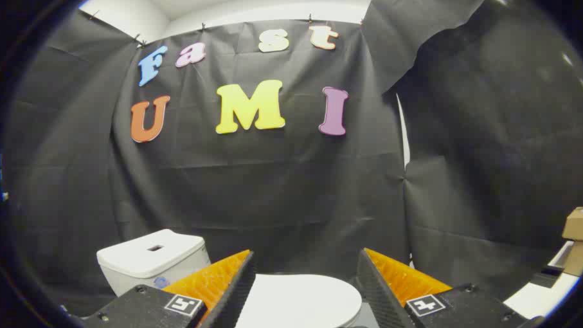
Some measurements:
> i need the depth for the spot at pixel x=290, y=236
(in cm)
That's 113.1 cm.
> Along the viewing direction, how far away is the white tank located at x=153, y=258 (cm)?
It's about 42.1 cm away.
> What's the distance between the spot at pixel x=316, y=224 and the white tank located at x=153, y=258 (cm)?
approx 89.8 cm
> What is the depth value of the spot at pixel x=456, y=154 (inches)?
Close to 25.2 in.
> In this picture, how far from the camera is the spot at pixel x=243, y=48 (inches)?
Roughly 45.8 in from the viewpoint.
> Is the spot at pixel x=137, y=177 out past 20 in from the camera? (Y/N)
Y
